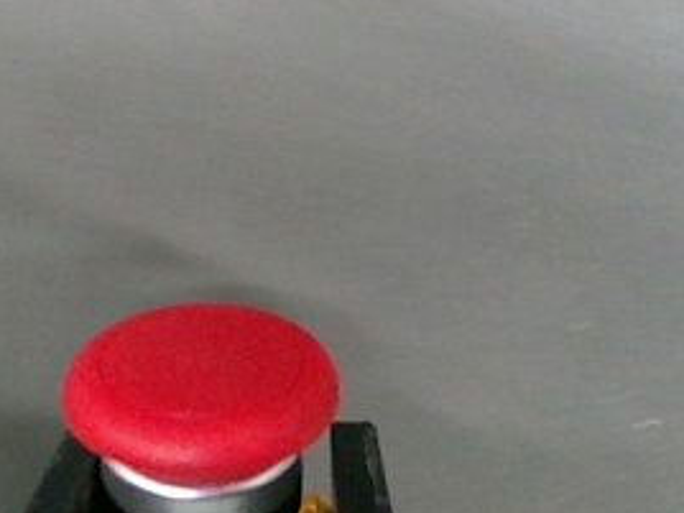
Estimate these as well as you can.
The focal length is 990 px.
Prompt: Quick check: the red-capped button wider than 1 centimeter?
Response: yes

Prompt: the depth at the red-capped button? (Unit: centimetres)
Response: approx. 12.8 centimeters

